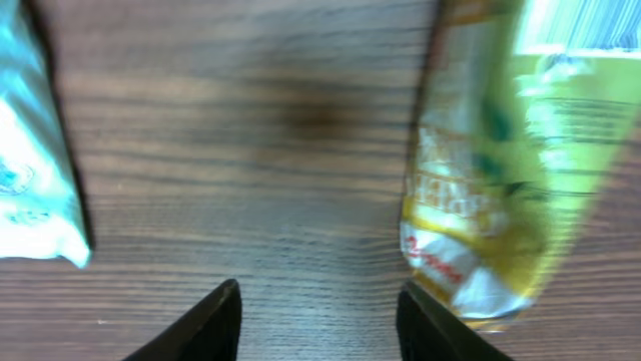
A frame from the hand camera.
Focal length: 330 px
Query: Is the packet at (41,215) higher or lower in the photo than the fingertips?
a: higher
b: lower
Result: a
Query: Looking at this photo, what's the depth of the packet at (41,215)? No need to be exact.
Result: 5 in.
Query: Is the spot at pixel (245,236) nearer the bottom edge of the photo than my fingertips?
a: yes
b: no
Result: b
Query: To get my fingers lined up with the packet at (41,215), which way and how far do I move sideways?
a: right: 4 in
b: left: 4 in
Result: b
